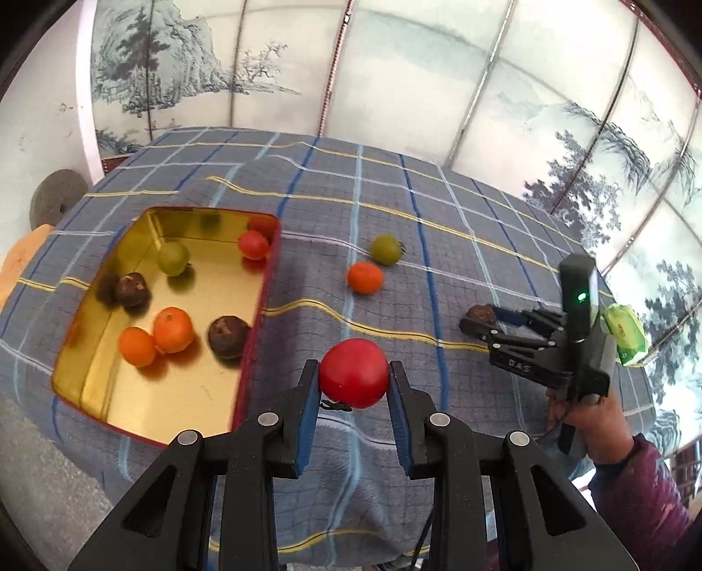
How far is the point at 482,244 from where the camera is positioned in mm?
420

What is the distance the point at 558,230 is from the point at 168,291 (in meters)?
0.922

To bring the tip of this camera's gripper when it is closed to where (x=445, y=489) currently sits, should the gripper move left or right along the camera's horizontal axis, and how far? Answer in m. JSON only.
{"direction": "right", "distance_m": 0.021}

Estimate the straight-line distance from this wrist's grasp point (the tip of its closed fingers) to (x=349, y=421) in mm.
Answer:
67

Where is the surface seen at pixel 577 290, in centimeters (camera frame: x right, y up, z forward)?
(17.3, 0.5, 15.4)

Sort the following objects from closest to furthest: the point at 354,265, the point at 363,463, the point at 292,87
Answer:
1. the point at 363,463
2. the point at 354,265
3. the point at 292,87

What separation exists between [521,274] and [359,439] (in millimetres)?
391

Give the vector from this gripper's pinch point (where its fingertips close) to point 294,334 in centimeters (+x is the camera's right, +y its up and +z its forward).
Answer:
(-4.8, 0.4, 9.0)

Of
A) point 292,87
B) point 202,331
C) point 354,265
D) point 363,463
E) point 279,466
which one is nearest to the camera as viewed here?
point 279,466

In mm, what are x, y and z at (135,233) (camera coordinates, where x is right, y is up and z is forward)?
(-243, 72, 225)

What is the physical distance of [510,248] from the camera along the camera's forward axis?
0.443 metres

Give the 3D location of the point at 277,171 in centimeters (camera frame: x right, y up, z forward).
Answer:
(-12.6, 21.3, 41.0)

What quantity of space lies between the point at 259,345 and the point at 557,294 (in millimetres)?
498

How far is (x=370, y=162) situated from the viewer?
53.0 cm

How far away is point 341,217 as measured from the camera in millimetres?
369

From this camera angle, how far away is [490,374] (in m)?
0.260

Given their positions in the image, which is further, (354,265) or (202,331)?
(354,265)

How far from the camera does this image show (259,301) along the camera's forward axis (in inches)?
7.84

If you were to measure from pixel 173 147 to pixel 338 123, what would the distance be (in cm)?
58.1

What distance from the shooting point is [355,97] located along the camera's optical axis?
733 mm

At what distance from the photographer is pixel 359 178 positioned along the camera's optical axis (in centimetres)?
46.3

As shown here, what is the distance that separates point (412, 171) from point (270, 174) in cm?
31.5

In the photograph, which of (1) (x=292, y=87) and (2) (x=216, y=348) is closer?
(2) (x=216, y=348)

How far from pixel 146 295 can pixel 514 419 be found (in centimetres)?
41.6

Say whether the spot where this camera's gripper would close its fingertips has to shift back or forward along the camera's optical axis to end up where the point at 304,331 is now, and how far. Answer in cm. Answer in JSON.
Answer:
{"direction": "forward", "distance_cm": 8.9}

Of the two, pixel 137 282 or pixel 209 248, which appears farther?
pixel 209 248

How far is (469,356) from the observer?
26.9 cm
